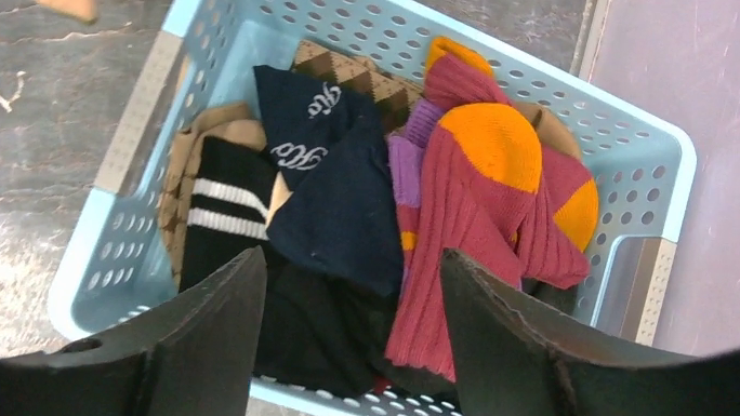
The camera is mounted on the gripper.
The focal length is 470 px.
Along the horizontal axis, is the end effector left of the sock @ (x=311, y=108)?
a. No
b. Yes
a
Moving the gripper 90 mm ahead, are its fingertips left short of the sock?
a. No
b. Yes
b
